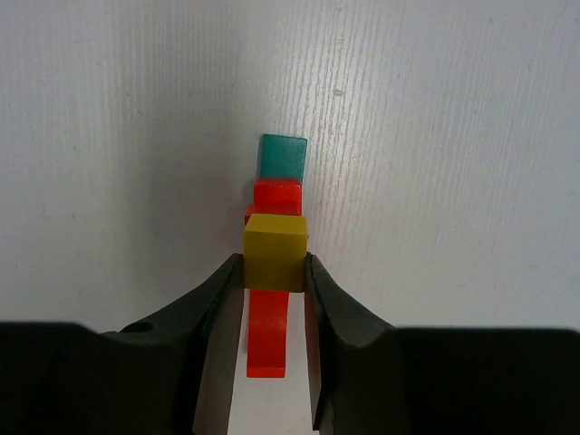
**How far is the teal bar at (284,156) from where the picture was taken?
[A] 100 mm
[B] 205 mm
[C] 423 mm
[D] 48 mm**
B

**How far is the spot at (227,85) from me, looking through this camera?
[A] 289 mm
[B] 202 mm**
B

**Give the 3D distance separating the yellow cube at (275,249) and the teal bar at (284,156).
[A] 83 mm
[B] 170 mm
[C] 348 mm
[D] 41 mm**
A

